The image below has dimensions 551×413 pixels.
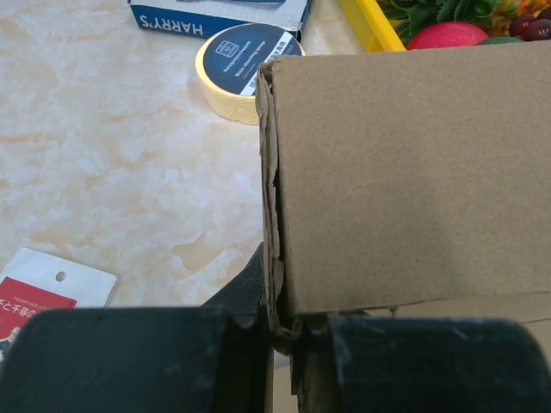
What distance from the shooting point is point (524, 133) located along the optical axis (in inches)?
2.92

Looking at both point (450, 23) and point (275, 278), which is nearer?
point (275, 278)

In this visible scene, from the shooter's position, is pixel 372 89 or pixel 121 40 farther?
pixel 121 40

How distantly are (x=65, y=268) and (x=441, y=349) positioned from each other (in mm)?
303

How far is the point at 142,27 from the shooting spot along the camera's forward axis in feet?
1.27

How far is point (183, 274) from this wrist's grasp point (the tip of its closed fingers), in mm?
150

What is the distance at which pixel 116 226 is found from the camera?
0.949 ft

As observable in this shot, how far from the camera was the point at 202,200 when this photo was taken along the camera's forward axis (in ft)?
0.98

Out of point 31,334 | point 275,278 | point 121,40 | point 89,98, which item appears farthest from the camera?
point 121,40

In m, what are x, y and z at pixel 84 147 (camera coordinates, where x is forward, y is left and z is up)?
(0.324, 0.189, 0.058)

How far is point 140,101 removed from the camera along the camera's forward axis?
0.35 metres

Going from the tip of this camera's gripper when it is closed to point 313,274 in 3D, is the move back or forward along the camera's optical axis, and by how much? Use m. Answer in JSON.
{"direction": "back", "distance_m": 0.083}

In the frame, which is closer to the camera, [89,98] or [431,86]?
[431,86]

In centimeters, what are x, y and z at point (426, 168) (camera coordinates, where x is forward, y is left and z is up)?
(7.2, -3.2, 0.8)

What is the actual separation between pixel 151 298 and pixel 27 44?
1.127 feet

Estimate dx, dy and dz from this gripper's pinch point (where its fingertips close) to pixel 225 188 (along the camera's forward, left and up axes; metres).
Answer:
(0.156, 0.050, 0.036)

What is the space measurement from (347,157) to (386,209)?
0.01m

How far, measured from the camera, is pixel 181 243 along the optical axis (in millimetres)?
283

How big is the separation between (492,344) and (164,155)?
323mm

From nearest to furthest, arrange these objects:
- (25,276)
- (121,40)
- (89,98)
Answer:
(25,276)
(89,98)
(121,40)

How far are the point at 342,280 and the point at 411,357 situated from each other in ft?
0.11

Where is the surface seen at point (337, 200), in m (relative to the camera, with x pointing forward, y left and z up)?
(0.071, -0.012, 0.001)

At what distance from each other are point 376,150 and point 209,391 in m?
0.06

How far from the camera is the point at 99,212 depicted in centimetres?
29.5

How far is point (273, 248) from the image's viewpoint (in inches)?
2.82

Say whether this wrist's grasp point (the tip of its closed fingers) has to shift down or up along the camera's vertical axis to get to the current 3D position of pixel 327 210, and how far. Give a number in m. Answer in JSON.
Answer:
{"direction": "up", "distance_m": 0.018}

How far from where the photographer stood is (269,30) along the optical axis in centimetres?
33.6
